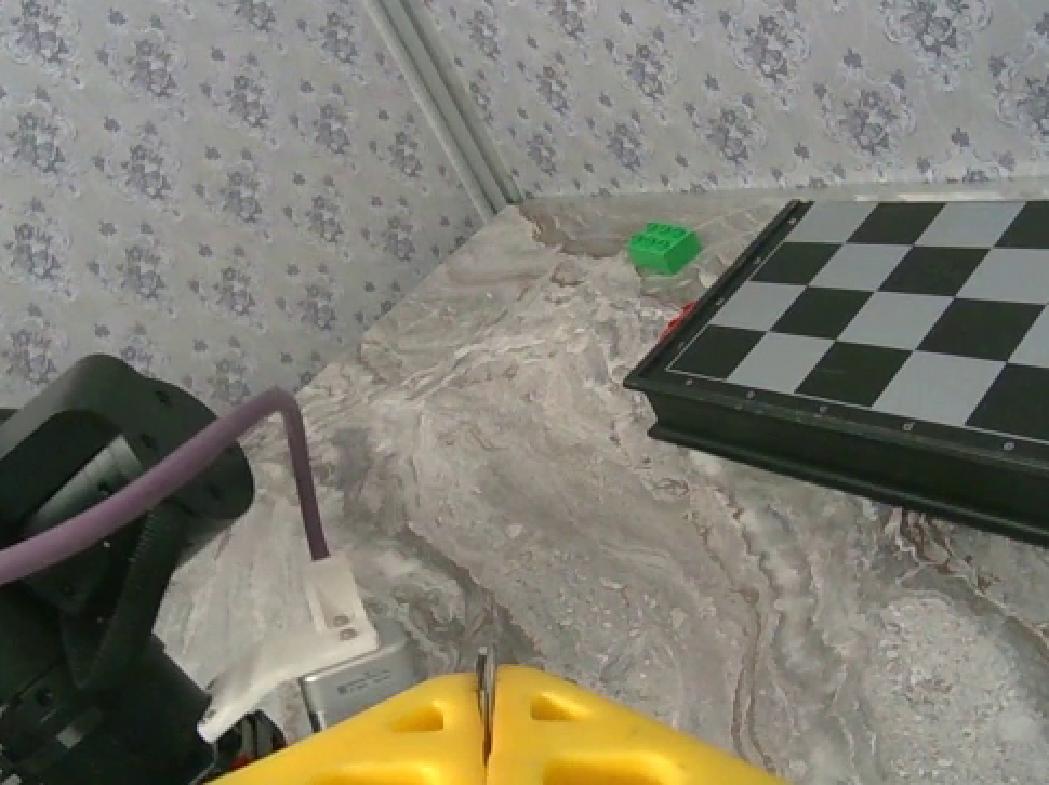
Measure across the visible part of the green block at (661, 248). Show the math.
Physical size ≈ 5.1 cm
Opposite edges: (630, 248), (699, 248)
Apparent size = 699 − 630 = 69 px
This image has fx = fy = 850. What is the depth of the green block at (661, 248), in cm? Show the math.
Distance from the camera = focal length × physical size / apparent size = 850 × 5.1 / 69 = 62.8 cm
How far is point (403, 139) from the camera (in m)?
0.874
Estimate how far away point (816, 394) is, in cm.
39.3
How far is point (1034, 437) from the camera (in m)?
0.319
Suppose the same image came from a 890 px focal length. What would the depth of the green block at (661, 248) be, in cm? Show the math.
Distance from the camera = focal length × physical size / apparent size = 890 × 5.1 / 69 = 65.8 cm
